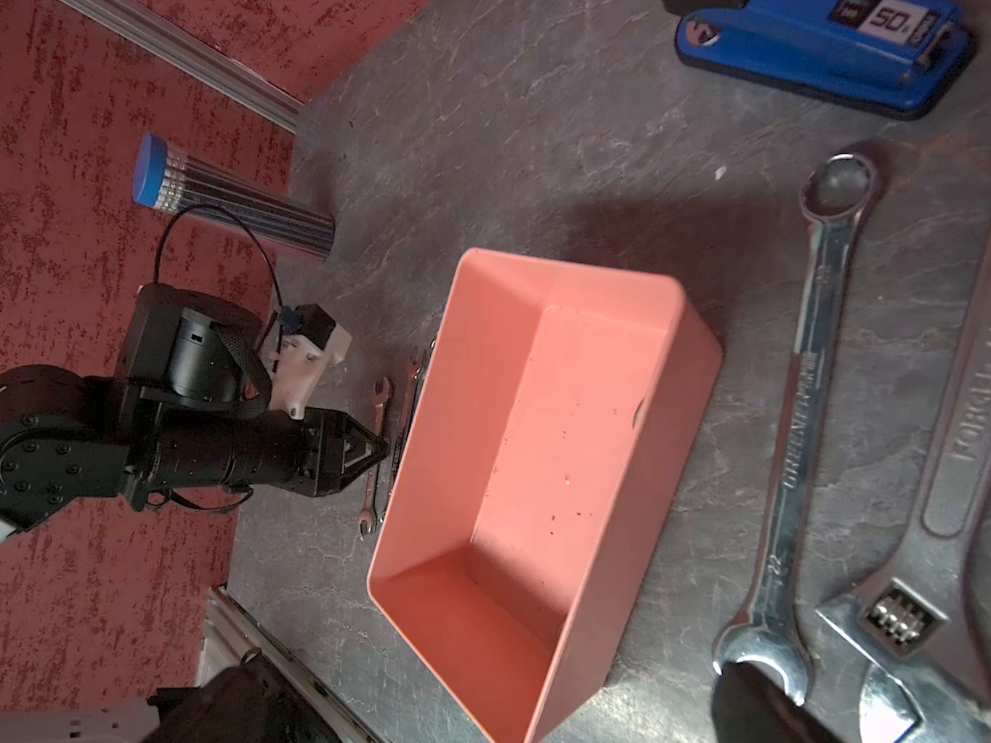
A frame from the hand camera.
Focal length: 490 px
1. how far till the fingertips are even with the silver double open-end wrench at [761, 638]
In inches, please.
4.4 in
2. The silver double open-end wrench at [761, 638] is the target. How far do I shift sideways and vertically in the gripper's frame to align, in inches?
Right by 5.5 in, down by 4.5 in
